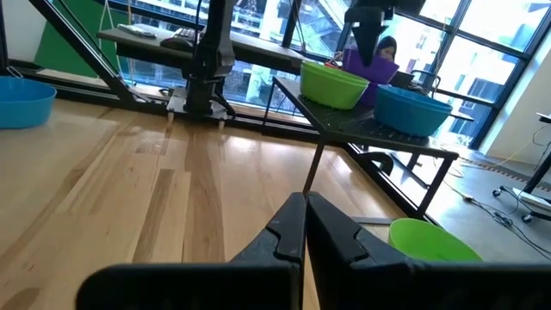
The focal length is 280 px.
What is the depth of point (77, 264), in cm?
24.6
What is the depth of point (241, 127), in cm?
66.2
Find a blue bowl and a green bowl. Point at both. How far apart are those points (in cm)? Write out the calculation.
Blue bowl: pixel (410, 113), depth ≈ 41.2 cm
Green bowl: pixel (333, 89), depth ≈ 43.9 cm
Offset in the image plane ≈ 11.6 cm
Depth offset = 43.9 − 41.2 = 2.7 cm
Distance = √(offset in the image plane² + depth offset²) = √(11.6² + 2.7²) = 11.9 cm
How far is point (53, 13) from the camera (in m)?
0.494
